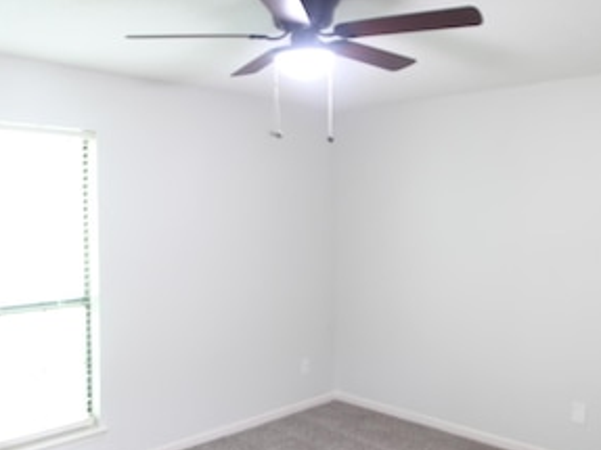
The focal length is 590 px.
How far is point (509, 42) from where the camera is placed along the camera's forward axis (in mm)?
2944

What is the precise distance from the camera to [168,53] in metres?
3.08

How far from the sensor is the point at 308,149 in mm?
4838

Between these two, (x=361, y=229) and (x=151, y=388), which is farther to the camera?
(x=361, y=229)

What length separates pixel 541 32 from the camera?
110 inches

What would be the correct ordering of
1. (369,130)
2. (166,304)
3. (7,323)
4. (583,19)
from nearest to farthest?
1. (583,19)
2. (7,323)
3. (166,304)
4. (369,130)

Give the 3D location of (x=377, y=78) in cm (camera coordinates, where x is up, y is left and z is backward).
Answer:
(91, -48, -373)

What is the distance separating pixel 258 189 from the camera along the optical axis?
4.44 metres

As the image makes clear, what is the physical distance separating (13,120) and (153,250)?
114 cm

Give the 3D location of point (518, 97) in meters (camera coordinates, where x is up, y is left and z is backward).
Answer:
(0.84, -1.43, -3.96)

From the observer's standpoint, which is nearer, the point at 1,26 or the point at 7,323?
the point at 1,26

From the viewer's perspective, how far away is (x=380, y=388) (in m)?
4.79

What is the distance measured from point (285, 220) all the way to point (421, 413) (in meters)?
1.82

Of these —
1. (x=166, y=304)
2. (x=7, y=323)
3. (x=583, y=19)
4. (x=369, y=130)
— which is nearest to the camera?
(x=583, y=19)

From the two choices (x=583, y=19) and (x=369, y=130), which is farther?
(x=369, y=130)

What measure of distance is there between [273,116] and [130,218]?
1442mm

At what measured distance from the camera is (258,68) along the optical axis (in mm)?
2520

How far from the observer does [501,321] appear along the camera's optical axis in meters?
4.08

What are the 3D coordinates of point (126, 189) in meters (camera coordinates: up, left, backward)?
(0.22, 1.09, -3.65)

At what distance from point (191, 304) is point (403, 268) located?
1670mm

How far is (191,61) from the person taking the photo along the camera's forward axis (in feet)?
10.7

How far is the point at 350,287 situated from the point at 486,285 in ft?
3.97

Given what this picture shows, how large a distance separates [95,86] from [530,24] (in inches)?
94.0
